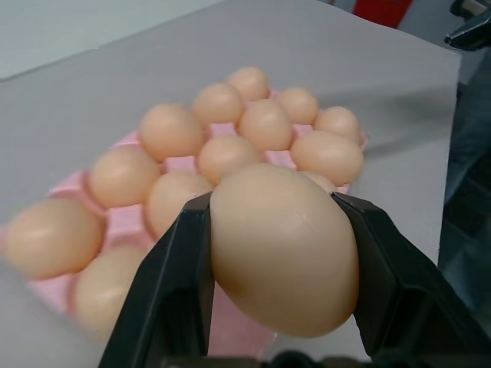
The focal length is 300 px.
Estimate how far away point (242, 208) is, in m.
0.077
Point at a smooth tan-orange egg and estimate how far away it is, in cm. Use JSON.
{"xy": [283, 247], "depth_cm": 7.1}
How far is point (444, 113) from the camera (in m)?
0.379
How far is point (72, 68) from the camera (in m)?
0.299
